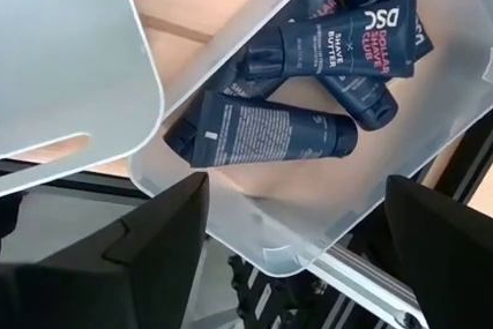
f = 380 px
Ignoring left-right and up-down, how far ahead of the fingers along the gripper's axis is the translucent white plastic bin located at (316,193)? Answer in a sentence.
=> Counting only the direction the gripper points, the translucent white plastic bin located at (316,193) is ahead of the jaw tips by 15.3 centimeters.
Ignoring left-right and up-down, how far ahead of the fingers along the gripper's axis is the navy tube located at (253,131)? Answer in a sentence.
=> Counting only the direction the gripper points, the navy tube located at (253,131) is ahead of the jaw tips by 10.2 centimeters.
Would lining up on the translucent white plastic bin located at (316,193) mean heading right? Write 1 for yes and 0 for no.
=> 1
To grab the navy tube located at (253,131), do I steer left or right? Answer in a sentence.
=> Relative to the gripper, the navy tube located at (253,131) is on the left.
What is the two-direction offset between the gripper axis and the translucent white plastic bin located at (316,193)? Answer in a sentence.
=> In the end effector's frame, pointing the fingers straight at the translucent white plastic bin located at (316,193) calls for a shift of 3.0 centimeters right and 9.3 centimeters down.
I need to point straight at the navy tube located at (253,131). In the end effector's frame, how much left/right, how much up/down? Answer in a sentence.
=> To line the gripper up with the navy tube located at (253,131) in its own frame, it should move 1.6 centimeters left and 2.2 centimeters down.
